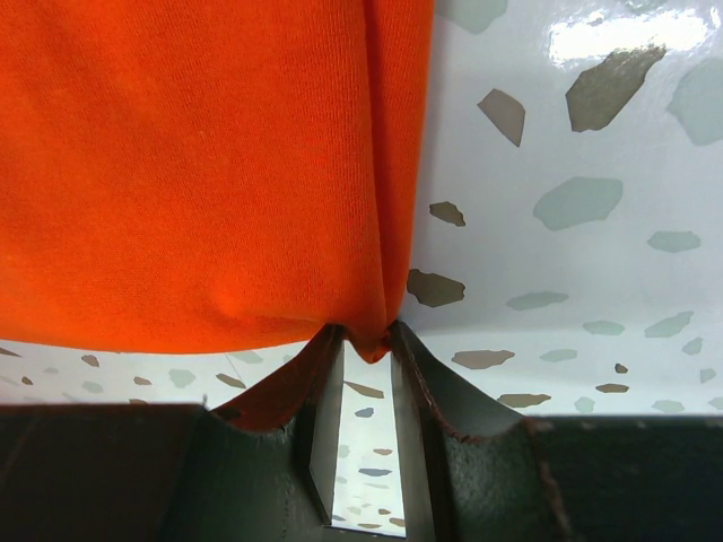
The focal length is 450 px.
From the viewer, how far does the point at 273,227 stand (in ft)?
0.372

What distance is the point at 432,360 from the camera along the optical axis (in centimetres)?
10.6

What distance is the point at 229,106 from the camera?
9.5cm

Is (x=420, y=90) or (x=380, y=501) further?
(x=380, y=501)

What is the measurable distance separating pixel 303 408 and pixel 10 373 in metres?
0.240

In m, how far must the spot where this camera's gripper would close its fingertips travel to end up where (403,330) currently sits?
0.020

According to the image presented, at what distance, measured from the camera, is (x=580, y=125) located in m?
0.091

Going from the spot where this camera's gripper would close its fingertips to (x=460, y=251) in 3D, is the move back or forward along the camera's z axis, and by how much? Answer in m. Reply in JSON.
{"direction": "back", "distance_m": 0.028}

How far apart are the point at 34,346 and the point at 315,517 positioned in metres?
0.201

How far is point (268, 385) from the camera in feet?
0.296

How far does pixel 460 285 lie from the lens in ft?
0.430

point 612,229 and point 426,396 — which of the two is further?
point 612,229

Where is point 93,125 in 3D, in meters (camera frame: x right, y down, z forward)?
(-0.064, -0.035, 0.102)

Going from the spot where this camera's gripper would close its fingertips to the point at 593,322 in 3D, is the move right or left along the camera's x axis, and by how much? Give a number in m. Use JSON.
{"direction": "right", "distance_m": 0.069}

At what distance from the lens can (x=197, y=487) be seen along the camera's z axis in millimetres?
33

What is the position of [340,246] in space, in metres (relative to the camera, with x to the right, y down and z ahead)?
(-0.008, -0.008, 0.112)

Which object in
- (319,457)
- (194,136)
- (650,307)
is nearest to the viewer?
(319,457)

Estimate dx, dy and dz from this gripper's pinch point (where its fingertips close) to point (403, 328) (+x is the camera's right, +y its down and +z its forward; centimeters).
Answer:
(1.1, -0.3, -1.5)

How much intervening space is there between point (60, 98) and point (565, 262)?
0.128 meters

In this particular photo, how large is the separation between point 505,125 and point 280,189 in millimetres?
53

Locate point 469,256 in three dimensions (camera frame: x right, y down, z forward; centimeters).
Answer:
(2.7, -0.6, 12.2)

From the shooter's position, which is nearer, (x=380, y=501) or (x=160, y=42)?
(x=160, y=42)

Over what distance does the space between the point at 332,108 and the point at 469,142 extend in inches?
1.22

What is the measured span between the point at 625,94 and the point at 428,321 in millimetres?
84

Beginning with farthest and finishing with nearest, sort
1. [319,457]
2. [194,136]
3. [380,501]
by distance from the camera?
[380,501]
[194,136]
[319,457]

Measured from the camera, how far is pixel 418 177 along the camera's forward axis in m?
0.106

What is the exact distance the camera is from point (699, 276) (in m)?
0.114
